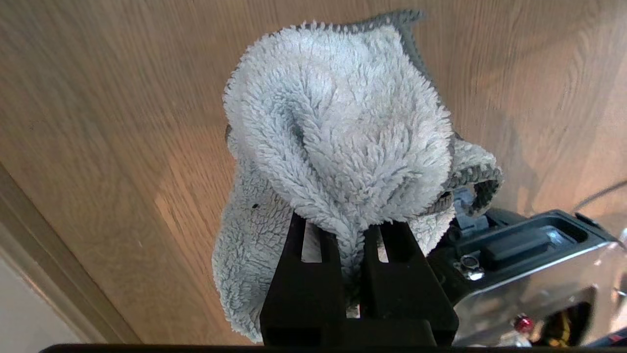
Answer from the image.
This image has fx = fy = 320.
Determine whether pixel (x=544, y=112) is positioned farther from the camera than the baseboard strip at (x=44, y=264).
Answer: Yep
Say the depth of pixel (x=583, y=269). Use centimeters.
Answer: 42.9 cm
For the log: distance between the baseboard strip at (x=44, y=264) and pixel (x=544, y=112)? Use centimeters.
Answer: 81.7 cm
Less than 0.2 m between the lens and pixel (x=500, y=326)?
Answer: Nope
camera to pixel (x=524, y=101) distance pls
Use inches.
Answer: 21.8 in
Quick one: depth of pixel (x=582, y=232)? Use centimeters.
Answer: 43.3 cm
